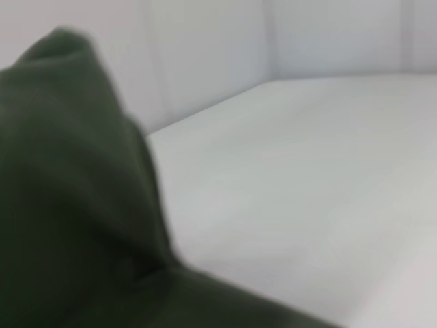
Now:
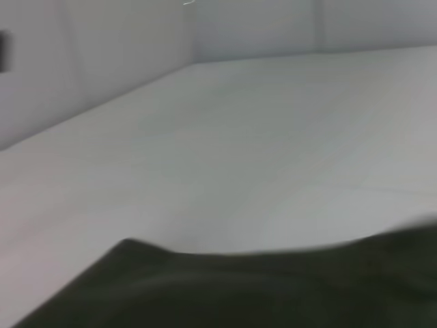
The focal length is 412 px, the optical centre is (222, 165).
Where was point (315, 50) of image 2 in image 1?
[414, 67]
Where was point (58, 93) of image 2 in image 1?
[151, 105]
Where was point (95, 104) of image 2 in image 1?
[183, 115]
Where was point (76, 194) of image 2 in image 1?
[170, 207]
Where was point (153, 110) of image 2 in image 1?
[241, 124]
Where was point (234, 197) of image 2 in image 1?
[334, 226]
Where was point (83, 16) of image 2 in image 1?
[179, 31]
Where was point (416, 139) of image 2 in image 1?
out of view
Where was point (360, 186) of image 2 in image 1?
out of view
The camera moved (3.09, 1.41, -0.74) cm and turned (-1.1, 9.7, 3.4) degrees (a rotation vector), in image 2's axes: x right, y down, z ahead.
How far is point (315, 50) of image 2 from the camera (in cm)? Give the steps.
Match in image 1: (414, 67)
Lens distortion: small
With the camera's turn undone = (414, 67) rotated by (1.1, -9.7, -3.4) degrees = (329, 56)
Parallax in x = 329 - 315 = 14 px
Pixels from centre = 329 - 222 = 107 px
Depth = (focal length * move right - pixels from centre * move ahead) / parallax = (412 * 3.09 - 107 * (-0.74)) / 14 = (1273.08 - (-79.18)) / 14 = 1352.26 / 14 = 96.6 cm
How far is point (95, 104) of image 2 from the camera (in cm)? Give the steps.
Match in image 1: (183, 115)
Lens distortion: small
With the camera's turn undone = (183, 115) rotated by (1.1, -9.7, -3.4) degrees = (107, 110)
Parallax in x = 107 - 95 = 12 px
Pixels from centre = 107 - 222 = -115 px
Depth = (focal length * move right - pixels from centre * move ahead) / parallax = (412 * 3.09 - (-115) * (-0.74)) / 12 = (1273.08 - 85.1) / 12 = 1187.98 / 12 = 99.0 cm
